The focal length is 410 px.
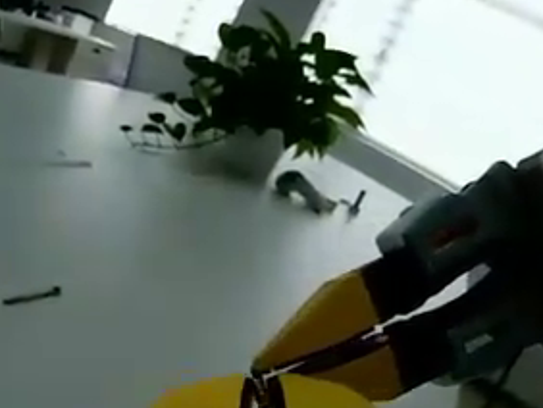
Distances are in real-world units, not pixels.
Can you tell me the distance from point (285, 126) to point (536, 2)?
7.299 ft

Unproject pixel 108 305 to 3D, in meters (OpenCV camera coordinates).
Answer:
(-0.131, 0.083, 0.305)

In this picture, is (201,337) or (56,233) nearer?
(201,337)

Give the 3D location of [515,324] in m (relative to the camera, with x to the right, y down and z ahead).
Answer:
(0.100, 0.049, 0.141)

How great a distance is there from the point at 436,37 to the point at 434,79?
280 millimetres

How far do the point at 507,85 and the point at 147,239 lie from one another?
2355mm

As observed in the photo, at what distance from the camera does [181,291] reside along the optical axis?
375 mm

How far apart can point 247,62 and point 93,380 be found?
0.784 m

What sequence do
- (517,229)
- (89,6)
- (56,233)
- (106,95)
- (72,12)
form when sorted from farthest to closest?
(89,6) > (72,12) > (106,95) > (56,233) > (517,229)

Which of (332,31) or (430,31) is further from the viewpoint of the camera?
(332,31)

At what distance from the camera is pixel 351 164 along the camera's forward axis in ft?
8.231

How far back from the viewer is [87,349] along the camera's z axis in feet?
0.820

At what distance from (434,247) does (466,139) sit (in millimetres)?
2372

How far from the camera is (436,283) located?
0.467 feet

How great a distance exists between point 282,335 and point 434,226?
6.9 cm

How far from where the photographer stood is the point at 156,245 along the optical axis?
0.435 meters

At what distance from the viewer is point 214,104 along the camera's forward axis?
832mm

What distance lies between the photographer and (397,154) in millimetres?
2391

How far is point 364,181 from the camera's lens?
5.692 feet

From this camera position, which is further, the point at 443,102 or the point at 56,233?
the point at 443,102

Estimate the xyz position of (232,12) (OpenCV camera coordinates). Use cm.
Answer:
(-30.6, -154.0, 301.3)

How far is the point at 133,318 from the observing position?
0.306m

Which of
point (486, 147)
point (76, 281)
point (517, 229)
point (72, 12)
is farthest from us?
point (72, 12)
